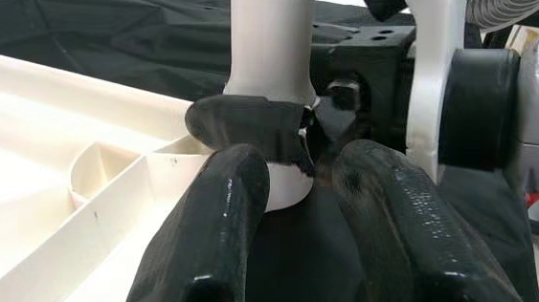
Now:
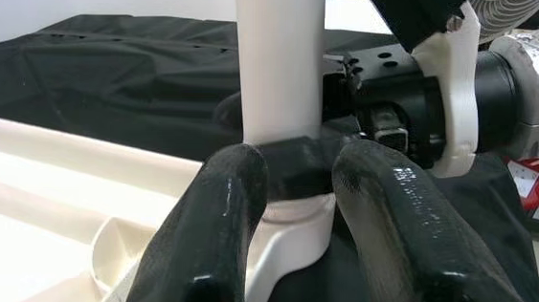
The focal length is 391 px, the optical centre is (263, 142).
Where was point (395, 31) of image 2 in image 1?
moved
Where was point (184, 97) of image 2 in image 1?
[191, 49]
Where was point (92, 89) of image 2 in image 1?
[99, 35]
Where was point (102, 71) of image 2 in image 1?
[111, 20]
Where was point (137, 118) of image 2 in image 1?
[143, 64]
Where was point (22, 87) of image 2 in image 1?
[30, 28]
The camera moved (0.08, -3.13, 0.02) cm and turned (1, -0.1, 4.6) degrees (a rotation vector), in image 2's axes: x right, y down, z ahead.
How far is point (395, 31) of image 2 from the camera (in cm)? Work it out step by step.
Same point in image 1: it moved, so can't triangulate
Depth: about 15.1 cm
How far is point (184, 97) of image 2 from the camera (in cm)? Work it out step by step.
Same point in image 1: (191, 49)
Lens distortion: small
Corrected for the turn = (191, 49) rotated by (-1, 0.1, -4.6) degrees = (185, 62)
Parallax in y = 62 - 97 = -35 px
Pixels from centre = 62 - 142 = -80 px
Depth = (focal length * move down - pixels from centre * move ahead) / parallax = (391 * (-3.13) - (-80) * 0.02) / (-35) = (-1223.83 - (-1.6)) / (-35) = -1222.23 / (-35) = 34.9 cm
